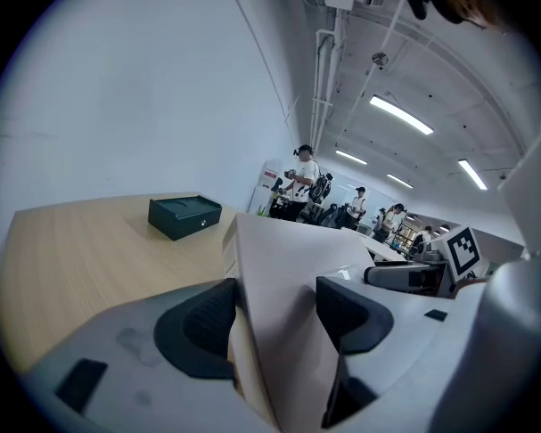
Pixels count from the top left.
Point (344, 138) vs point (273, 171), which is nearer the lens? Answer: point (273, 171)
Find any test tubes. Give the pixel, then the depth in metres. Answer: I can't find the test tubes in this picture.
Camera-to-box located at (287, 263) range? Roughly is fine. Answer: 0.10 meters
